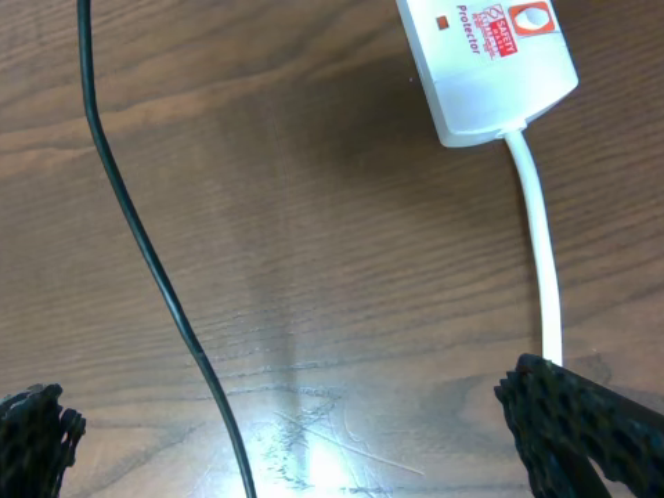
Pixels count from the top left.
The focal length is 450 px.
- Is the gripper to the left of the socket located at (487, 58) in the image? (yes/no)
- yes
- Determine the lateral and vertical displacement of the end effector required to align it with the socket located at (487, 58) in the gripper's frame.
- 10.6 cm right, then 6.5 cm up
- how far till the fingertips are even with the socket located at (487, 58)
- about 16.3 cm
